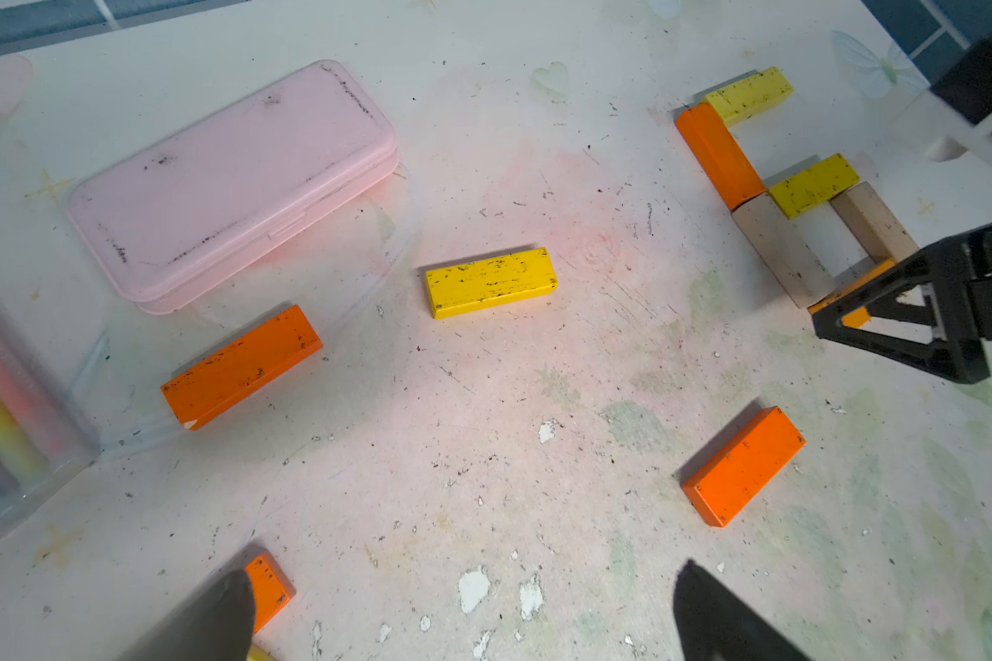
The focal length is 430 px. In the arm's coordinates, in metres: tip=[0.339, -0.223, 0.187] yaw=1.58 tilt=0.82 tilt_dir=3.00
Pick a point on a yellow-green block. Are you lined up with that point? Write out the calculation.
Yellow-green block: at (504, 279)
Spot straight below the gripper: (420, 520)
Gap right in the picture ≈ 0.052 m
Gap up in the picture ≈ 0.143 m
Picture right, in the arm's axes = (cos(yaw), sin(yaw)) = (cos(1.58), sin(1.58)) = (-0.009, 1.000)
Picture up, in the arm's axes = (-sin(yaw), cos(yaw)) = (-1.000, -0.009)
Move = gap right · picture right + gap up · picture up = 0.052 · (-0.009, 1.000) + 0.143 · (-1.000, -0.009) = (-0.143, 0.051) m
Goal = tip + move = (0.339, -0.223) + (-0.143, 0.051) = (0.196, -0.172) m
Length of the move = √((-0.143)² + 0.051²) = 0.152 m
Lined up (within 0.02 m)? 0.152 ≥ 0.02, so no
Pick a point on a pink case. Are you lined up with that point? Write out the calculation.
Pink case: at (177, 216)
Spot straight below the gripper: (420, 520)
Gap right in the picture ≈ -0.153 m
Gap up in the picture ≈ 0.164 m
Picture right, in the arm's axes = (cos(yaw), sin(yaw)) = (cos(1.58), sin(1.58)) = (-0.009, 1.000)
Picture up, in the arm's axes = (-sin(yaw), cos(yaw)) = (-1.000, -0.009)
Move = gap right · picture right + gap up · picture up = -0.153 · (-0.009, 1.000) + 0.164 · (-1.000, -0.009) = (-0.163, -0.154) m
Goal = tip + move = (0.339, -0.223) + (-0.163, -0.154) = (0.176, -0.377) m
Length of the move = √((-0.163)² + (-0.154)²) = 0.224 m
Lined up (within 0.02 m)? 0.224 ≥ 0.02, so no
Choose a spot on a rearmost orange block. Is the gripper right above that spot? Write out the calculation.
Rearmost orange block: at (733, 176)
Spot straight below the gripper: (420, 520)
Gap right in the picture ≈ 0.243 m
Gap up in the picture ≈ 0.237 m
Picture right, in the arm's axes = (cos(yaw), sin(yaw)) = (cos(1.58), sin(1.58)) = (-0.009, 1.000)
Picture up, in the arm's axes = (-sin(yaw), cos(yaw)) = (-1.000, -0.009)
Move = gap right · picture right + gap up · picture up = 0.243 · (-0.009, 1.000) + 0.237 · (-1.000, -0.009) = (-0.239, 0.241) m
Goal = tip + move = (0.339, -0.223) + (-0.239, 0.241) = (0.100, 0.018) m
Length of the move = √((-0.239)² + 0.241²) = 0.339 m
Lined up (within 0.02 m)? 0.339 ≥ 0.02, so no
